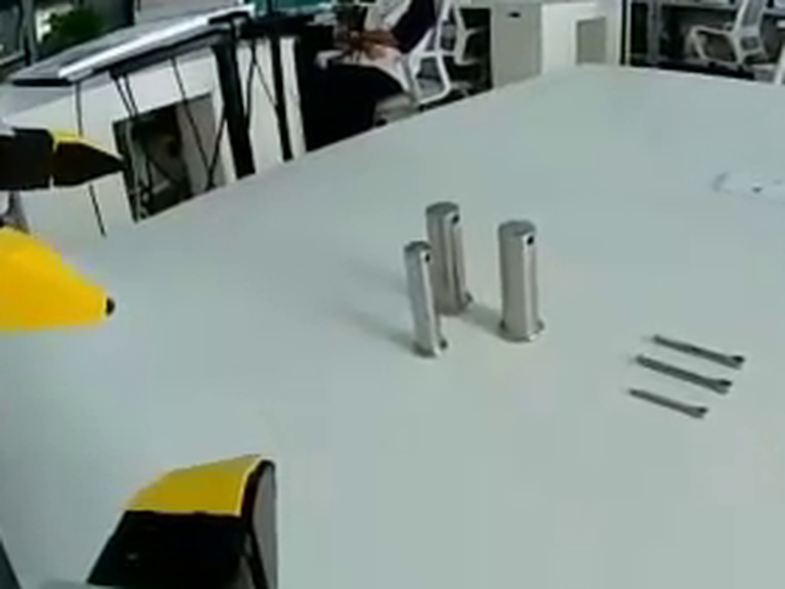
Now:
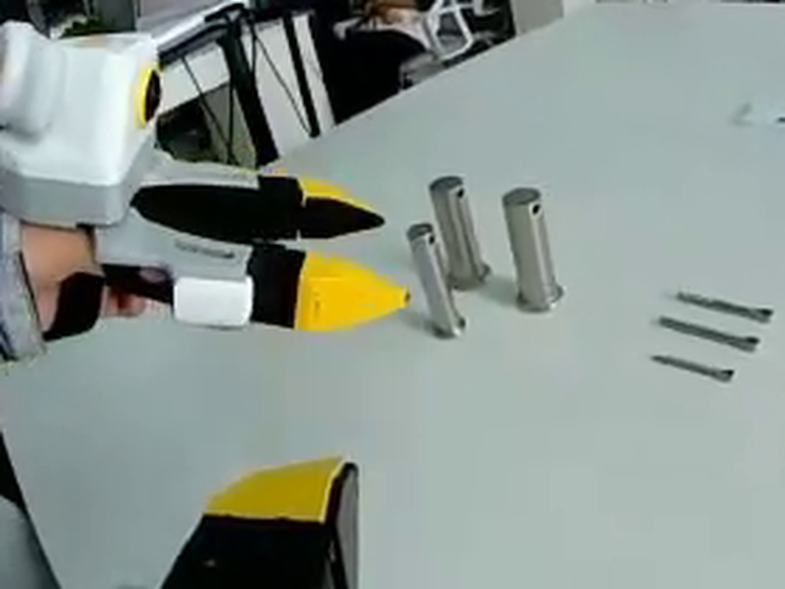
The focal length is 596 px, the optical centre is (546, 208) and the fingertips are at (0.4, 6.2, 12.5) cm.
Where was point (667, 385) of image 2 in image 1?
[642, 417]
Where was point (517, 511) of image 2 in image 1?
[494, 521]
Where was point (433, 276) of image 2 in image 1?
[423, 296]
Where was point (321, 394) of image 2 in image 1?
[295, 397]
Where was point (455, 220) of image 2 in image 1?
[447, 245]
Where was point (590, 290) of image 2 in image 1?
[570, 326]
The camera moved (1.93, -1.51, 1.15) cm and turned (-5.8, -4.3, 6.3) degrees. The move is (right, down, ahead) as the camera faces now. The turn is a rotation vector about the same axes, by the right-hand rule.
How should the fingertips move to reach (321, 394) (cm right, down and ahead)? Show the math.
Same point in image 1: (295, 397)
Lens distortion: large, but it mostly cancels out here
Without the rotation = (295, 397) rotated by (5.8, 4.3, -6.3) degrees = (370, 351)
Shift in x = 370 - 321 = 49 px
Pixels from centre = 370 - 546 = -176 px
Depth = (focal length * move right - pixels from centre * move ahead) / shift = (596 * 1.93 - (-176) * 1.15) / 49 = (1150.28 - (-202.4)) / 49 = 1352.68 / 49 = 27.6 cm
Right of the camera ≈ -11.4 cm
Down from the camera ≈ 9.4 cm
Offset = (right, down, depth) - fingertips = (-11.4, 9.4, 27.6) - (0.4, 6.2, 12.5) = (-11.8, 3.2, 15.1) cm
Between the fingers? no
